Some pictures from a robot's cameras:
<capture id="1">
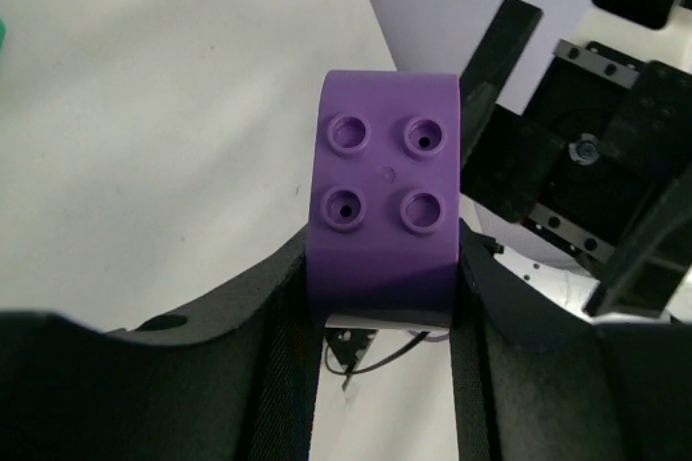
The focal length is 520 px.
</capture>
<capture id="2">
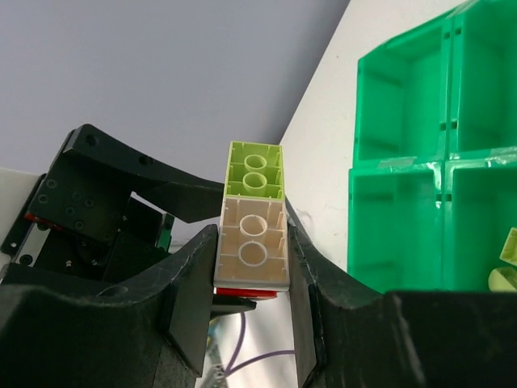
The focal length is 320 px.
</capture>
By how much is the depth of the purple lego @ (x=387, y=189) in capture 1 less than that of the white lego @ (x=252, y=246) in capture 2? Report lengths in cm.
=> 3.3 centimetres
